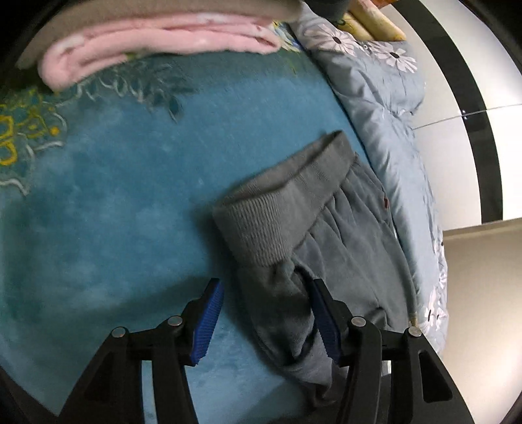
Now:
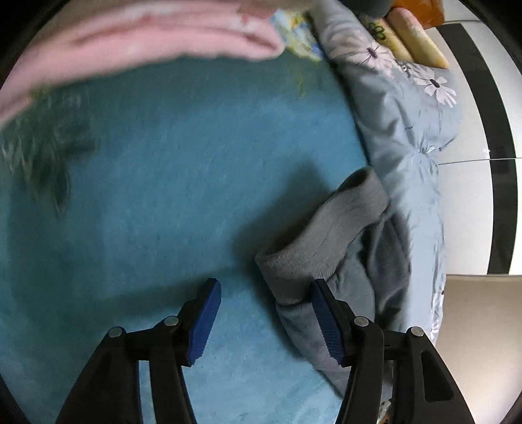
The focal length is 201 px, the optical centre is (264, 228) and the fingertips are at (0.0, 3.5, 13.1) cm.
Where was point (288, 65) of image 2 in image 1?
[282, 56]
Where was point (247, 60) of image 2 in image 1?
[260, 54]
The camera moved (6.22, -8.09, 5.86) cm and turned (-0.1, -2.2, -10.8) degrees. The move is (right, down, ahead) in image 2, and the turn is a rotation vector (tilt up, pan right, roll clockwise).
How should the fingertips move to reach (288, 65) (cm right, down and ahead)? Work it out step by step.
Same point in image 1: (282, 56)
Lens distortion: too large to triangulate
Depth by eye ~ 17.7 cm
Right of the camera ~ 2.8 cm
Down from the camera ~ -19.2 cm
From the fingertips = (right, down, depth) - fingertips = (2.8, -19.2, 17.7) - (0.0, 3.5, 13.1) = (2.8, -22.7, 4.6) cm
Would closing now pinch that exact spot? no
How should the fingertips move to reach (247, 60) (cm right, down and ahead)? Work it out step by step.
Same point in image 1: (260, 54)
Lens distortion: too large to triangulate
Depth by eye ~ 14.1 cm
Right of the camera ~ -1.6 cm
Down from the camera ~ -16.0 cm
From the fingertips = (right, down, depth) - fingertips = (-1.6, -16.0, 14.1) - (0.0, 3.5, 13.1) = (-1.6, -19.5, 1.0) cm
Would closing now pinch that exact spot? no
